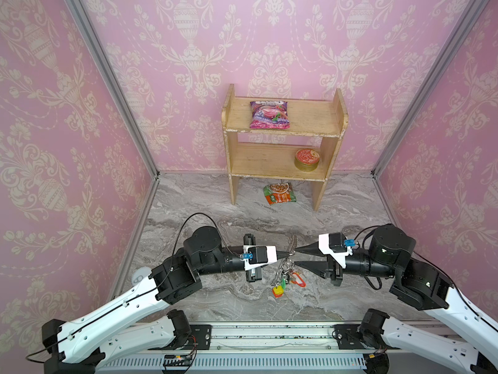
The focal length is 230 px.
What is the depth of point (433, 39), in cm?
79.2
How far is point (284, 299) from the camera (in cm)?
82.9
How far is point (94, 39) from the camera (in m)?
0.777
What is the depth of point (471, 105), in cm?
74.1
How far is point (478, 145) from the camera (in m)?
0.713
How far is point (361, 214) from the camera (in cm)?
106.8
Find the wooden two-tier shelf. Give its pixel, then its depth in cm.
(326, 118), 80.6 cm
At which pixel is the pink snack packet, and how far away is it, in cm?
(265, 114), 76.9 cm
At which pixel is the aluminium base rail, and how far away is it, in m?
(370, 347), 0.713 m
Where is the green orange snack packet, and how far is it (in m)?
(275, 193), 1.122 m
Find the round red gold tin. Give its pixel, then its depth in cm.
(306, 160), 93.0 cm
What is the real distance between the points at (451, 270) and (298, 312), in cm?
54.8
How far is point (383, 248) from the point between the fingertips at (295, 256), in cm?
19.1
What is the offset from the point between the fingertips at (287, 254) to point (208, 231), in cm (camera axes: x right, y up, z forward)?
-16.9, 6.7, -8.7
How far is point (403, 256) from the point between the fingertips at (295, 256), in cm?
21.6
